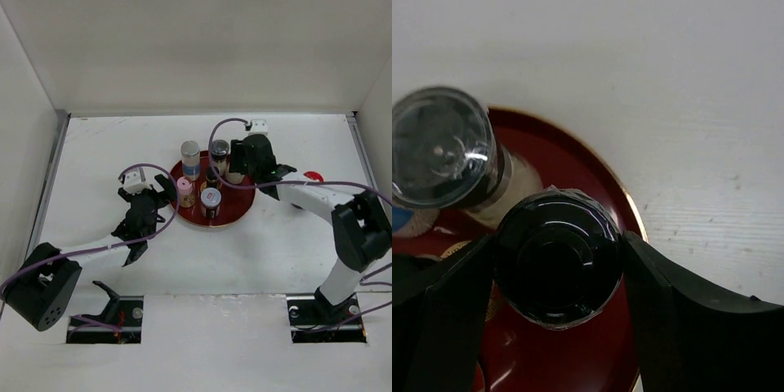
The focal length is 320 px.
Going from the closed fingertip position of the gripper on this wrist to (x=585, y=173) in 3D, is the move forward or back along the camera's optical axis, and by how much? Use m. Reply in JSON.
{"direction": "forward", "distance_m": 0.126}

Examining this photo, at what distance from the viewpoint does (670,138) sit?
0.923 ft

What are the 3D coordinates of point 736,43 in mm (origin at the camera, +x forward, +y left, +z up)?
(293, -132, 136)

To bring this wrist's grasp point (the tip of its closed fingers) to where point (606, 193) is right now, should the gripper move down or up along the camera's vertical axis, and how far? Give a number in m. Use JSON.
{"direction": "up", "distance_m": 0.022}

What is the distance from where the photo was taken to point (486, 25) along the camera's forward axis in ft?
1.037

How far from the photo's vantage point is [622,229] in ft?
0.860

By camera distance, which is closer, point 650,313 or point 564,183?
point 650,313

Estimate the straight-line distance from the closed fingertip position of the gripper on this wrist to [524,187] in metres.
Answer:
0.088

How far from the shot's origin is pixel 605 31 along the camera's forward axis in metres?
0.305

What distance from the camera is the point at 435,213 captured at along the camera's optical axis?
0.895ft

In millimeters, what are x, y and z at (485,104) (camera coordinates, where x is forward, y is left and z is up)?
(300, 98, 87)

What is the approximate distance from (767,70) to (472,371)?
0.314 m

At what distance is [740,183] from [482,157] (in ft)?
0.699

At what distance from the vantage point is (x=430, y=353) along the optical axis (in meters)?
0.077

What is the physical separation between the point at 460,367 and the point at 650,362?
0.059 metres

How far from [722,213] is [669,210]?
0.138 ft

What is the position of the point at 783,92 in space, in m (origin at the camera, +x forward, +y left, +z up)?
(0.282, -0.166, 0.088)

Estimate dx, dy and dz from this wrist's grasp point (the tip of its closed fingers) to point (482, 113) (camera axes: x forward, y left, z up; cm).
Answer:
(0.2, 3.6, 6.0)

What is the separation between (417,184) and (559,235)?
73 mm

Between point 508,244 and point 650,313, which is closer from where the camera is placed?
point 650,313

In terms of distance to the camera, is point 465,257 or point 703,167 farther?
point 703,167

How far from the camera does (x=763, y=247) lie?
10.21 inches

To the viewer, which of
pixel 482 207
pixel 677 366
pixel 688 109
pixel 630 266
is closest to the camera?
pixel 677 366

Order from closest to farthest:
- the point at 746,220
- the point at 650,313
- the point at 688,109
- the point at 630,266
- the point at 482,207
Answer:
the point at 650,313, the point at 630,266, the point at 482,207, the point at 746,220, the point at 688,109

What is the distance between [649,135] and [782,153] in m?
0.109

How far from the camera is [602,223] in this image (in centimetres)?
13.5

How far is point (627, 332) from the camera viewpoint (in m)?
0.250
